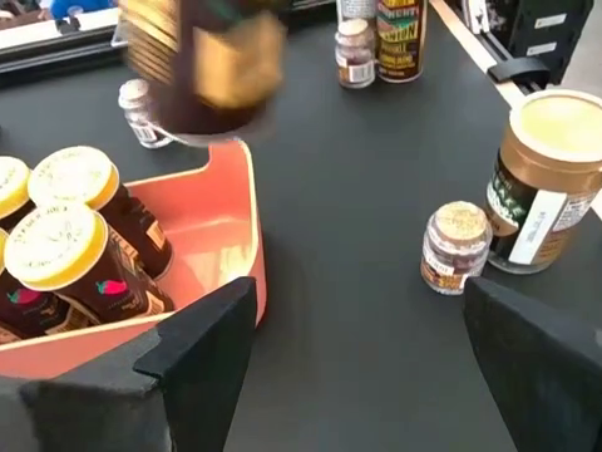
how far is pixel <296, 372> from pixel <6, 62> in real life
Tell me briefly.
The distance is about 599 millimeters.
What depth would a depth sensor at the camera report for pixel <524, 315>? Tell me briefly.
That's 77 millimeters.
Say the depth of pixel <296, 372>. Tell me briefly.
Its depth is about 264 millimeters.
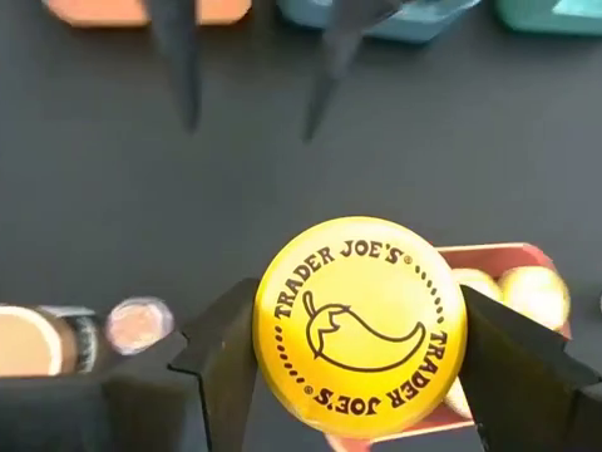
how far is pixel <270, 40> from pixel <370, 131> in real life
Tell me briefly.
The distance is about 134 millimeters.
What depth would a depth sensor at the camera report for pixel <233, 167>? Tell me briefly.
That's 375 millimeters.
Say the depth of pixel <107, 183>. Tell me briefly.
Its depth is about 353 millimeters.
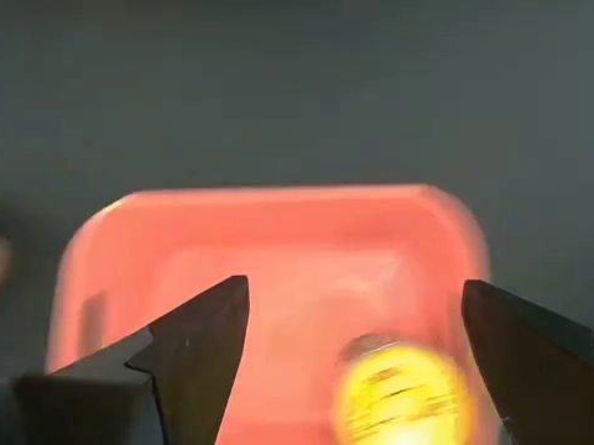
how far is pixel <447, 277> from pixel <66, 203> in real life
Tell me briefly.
The distance is about 272 millimeters.
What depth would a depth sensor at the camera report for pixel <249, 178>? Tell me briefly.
That's 296 millimeters.
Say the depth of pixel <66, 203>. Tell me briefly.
Its depth is about 305 millimeters.
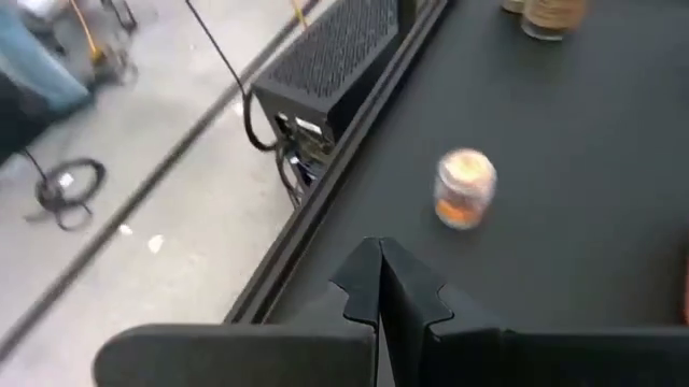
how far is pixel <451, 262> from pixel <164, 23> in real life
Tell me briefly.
The distance is about 2592 millimeters.
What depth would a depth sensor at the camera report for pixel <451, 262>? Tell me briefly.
That's 271 millimeters.
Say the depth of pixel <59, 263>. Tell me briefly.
Its depth is about 1359 millimeters.
